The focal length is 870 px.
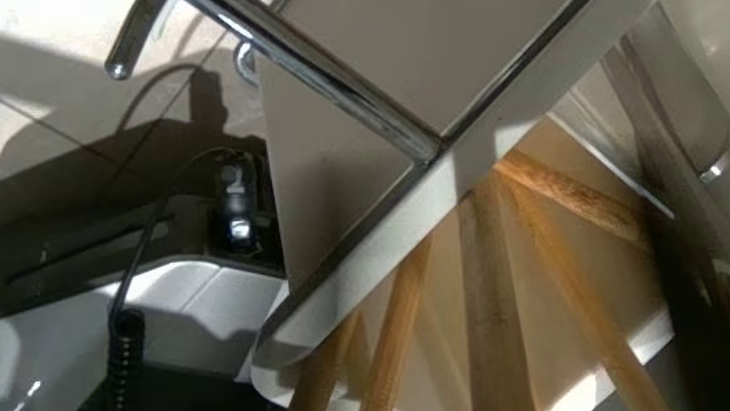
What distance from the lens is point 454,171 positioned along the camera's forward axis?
0.498ft

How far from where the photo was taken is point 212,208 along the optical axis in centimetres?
61.1

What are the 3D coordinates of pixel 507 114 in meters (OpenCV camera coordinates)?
(0.024, -0.016, 0.146)

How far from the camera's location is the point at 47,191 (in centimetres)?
81.9

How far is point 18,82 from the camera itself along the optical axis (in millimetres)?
762

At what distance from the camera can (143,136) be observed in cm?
80.8

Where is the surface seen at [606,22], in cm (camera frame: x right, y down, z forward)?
(4.0, -3.0, 14.1)

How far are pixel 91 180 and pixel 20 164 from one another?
61 millimetres

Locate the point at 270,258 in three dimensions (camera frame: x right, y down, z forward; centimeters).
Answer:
(-6.5, 3.6, 59.9)

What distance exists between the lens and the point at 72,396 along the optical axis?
1.974 ft

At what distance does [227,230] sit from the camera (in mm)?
597

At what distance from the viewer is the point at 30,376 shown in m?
0.60

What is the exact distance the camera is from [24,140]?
0.79 meters
